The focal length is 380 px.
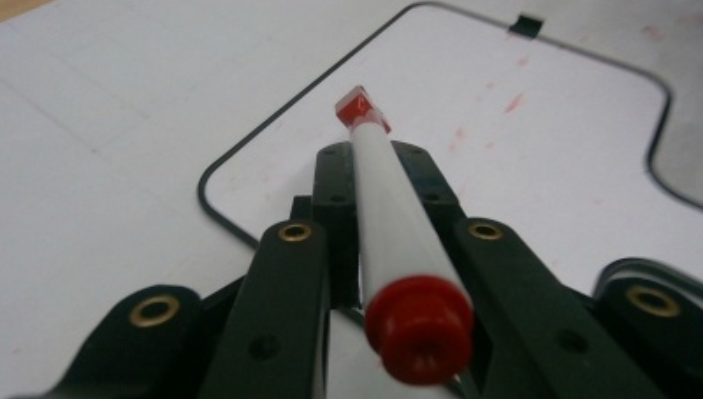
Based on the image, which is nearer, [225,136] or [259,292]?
[259,292]

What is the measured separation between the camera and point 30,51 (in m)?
0.231

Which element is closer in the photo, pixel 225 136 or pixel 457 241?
pixel 457 241

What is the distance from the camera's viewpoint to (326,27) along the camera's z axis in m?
0.247

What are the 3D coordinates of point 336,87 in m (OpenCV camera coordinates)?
(-0.008, -0.061, 0.208)

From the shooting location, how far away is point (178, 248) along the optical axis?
0.501ft

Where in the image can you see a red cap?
(359,108)

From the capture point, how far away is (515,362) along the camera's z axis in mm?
53

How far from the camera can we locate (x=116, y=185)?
6.74 inches

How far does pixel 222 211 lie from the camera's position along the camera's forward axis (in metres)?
0.160

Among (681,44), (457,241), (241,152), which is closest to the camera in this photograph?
(457,241)

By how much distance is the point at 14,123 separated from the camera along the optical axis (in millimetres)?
195

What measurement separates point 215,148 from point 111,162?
1.91 inches

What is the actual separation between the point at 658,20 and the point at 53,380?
0.374 m

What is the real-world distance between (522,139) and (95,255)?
194mm

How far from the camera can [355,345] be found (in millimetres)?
131

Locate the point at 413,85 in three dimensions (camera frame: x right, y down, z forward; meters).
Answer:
(0.034, -0.062, 0.208)

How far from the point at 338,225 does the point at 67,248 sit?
0.133 m
